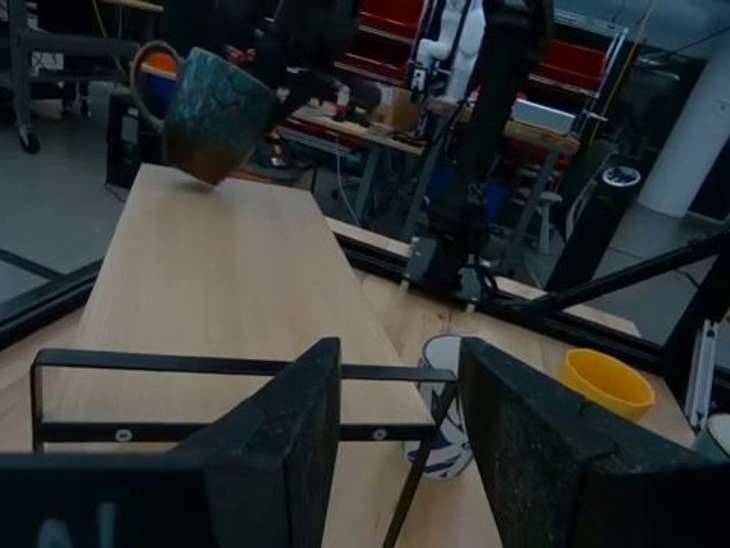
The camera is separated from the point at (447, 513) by 0.41m.
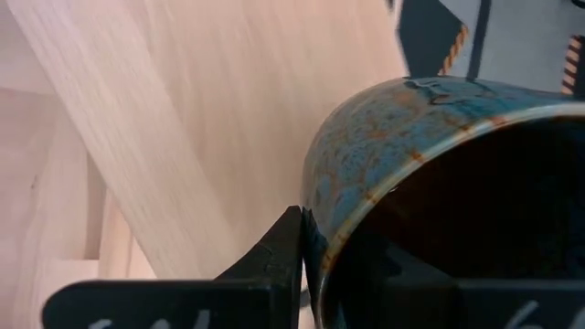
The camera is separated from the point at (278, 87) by 0.18m.
